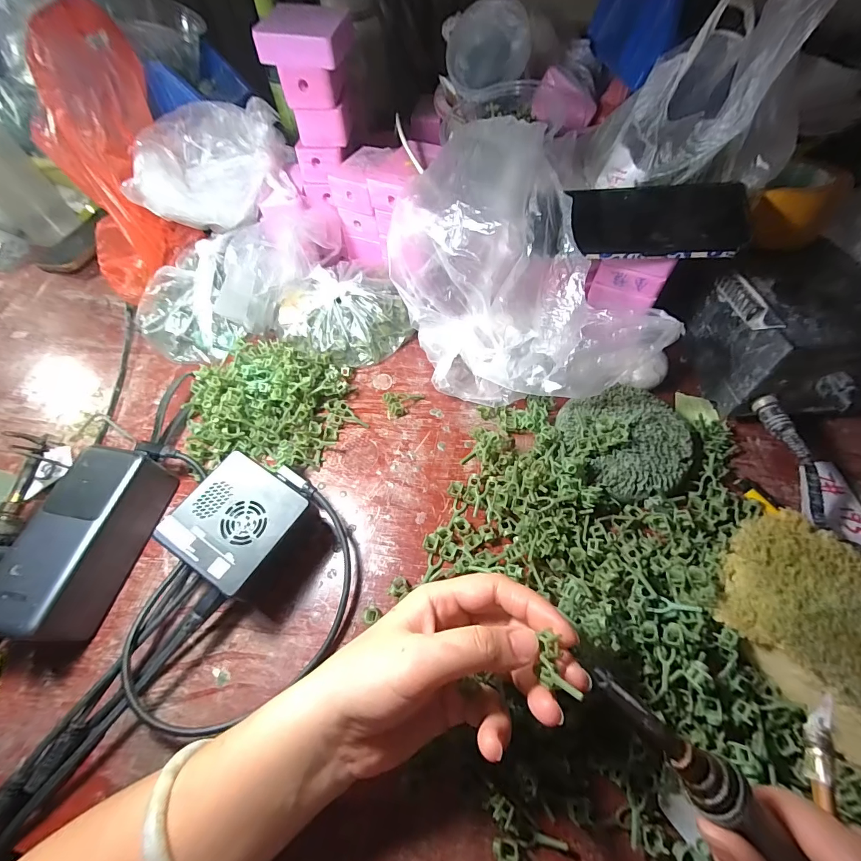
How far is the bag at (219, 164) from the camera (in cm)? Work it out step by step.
Endpoints: (122, 188), (295, 188)
Real size ~ 17.7 cm
Size in pixels = 295 - 122 = 173 px
Focal length ~ 380 px
Depth = focal length * real size / size in pixels = 380 * 17.7 / 173 = 38.9 cm
